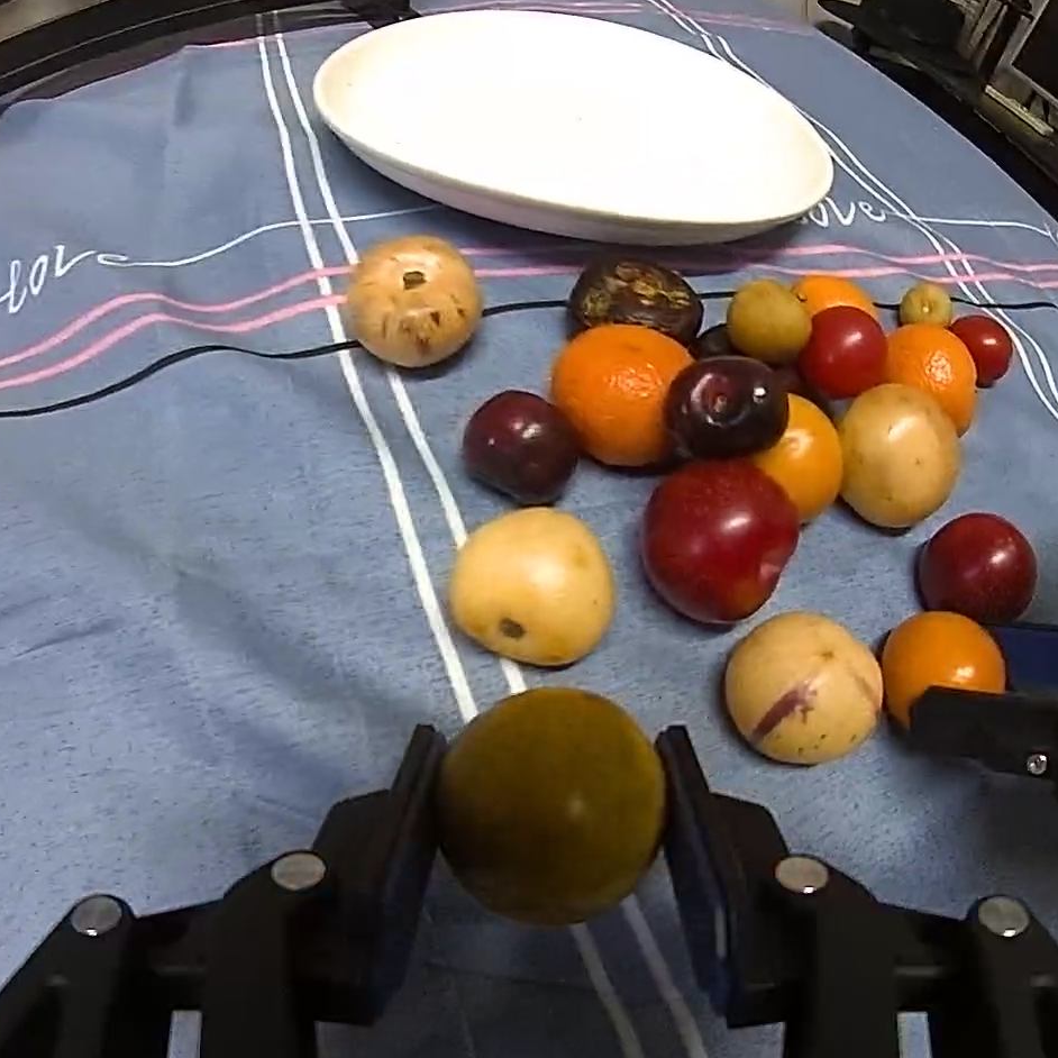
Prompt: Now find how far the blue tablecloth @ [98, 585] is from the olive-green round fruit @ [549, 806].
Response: ~14.0 centimetres

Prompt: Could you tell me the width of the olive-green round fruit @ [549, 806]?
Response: ~3.4 centimetres

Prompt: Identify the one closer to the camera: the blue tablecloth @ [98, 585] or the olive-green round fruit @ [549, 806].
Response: the olive-green round fruit

